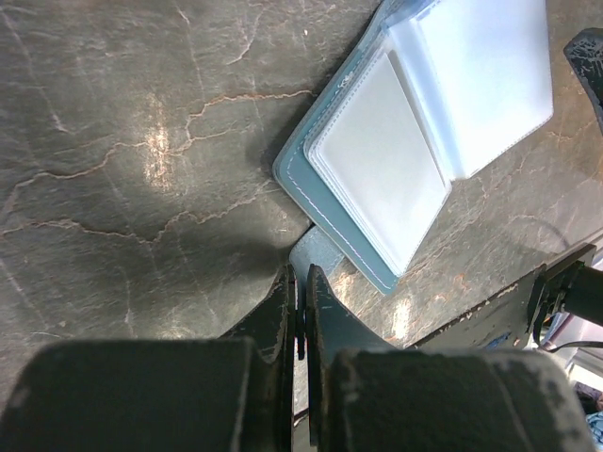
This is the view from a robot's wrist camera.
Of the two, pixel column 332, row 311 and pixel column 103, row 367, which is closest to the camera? In this photo, of pixel column 332, row 311 and pixel column 103, row 367, the one closer to the camera is pixel column 103, row 367.
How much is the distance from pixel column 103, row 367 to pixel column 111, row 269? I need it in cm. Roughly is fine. Pixel column 103, row 367 and pixel column 111, row 269 sit about 9 cm from each other.
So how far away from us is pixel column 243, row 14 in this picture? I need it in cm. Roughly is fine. The estimated depth of pixel column 243, row 14 from the camera is 11 cm.
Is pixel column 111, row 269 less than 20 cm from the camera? yes
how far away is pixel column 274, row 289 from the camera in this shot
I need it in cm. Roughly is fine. In camera coordinates, pixel column 274, row 289 has a depth of 12 cm.
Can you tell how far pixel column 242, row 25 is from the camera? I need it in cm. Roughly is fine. The depth of pixel column 242, row 25 is 11 cm.
